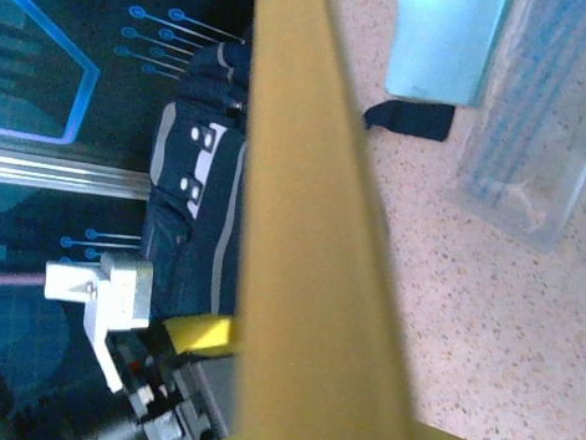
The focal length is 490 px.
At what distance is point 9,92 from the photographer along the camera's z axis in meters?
0.702

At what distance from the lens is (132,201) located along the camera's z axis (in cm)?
95.1

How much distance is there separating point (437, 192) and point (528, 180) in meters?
0.068

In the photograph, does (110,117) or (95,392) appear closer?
(95,392)

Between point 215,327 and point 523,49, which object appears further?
point 215,327

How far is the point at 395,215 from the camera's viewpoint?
354 millimetres

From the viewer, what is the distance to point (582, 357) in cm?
22.5

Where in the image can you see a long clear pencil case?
(576,95)

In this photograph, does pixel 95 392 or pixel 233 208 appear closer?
pixel 95 392

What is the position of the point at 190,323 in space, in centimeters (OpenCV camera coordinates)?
(-7.2, 7.4, 34.8)

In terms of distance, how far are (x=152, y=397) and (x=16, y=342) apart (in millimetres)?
614

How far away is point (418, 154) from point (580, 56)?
0.394 feet

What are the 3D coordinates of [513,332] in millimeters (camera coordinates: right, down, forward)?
(123, 63, 260)

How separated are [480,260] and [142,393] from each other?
0.694ft

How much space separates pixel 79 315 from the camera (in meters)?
0.838

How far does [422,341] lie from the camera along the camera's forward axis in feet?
1.038

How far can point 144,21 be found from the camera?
600mm

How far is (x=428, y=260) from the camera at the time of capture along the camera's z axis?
32.1cm
